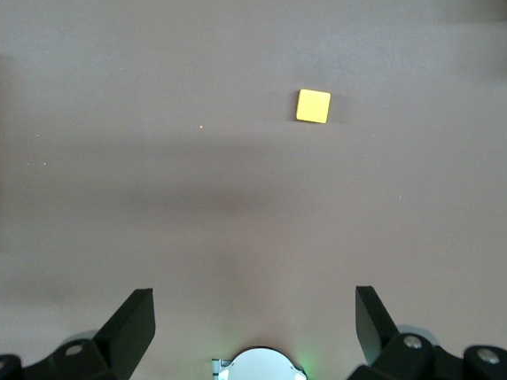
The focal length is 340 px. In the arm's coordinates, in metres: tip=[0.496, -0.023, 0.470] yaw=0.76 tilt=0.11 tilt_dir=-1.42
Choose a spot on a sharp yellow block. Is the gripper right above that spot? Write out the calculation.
Sharp yellow block: pixel (314, 103)
Spot straight below the gripper: (285, 147)
Error right in the picture ≈ 0.049 m
Error up in the picture ≈ 0.080 m
Picture right, in the arm's axes = (cos(yaw), sin(yaw)) = (cos(0.76), sin(0.76)) = (0.725, 0.689)
Picture up, in the arm's axes = (-sin(yaw), cos(yaw)) = (-0.689, 0.725)
Move = error right * picture right + error up * picture up = 0.049 * (0.725, 0.689) + 0.080 * (-0.689, 0.725) = (-0.020, 0.092) m
Goal = tip + move = (0.496, -0.023) + (-0.020, 0.092) = (0.476, 0.069) m
Length of the move = sqrt((-0.020)^2 + 0.092^2) = 0.094 m
Lined up (within 0.02 m)? 0.094 >= 0.02, so no
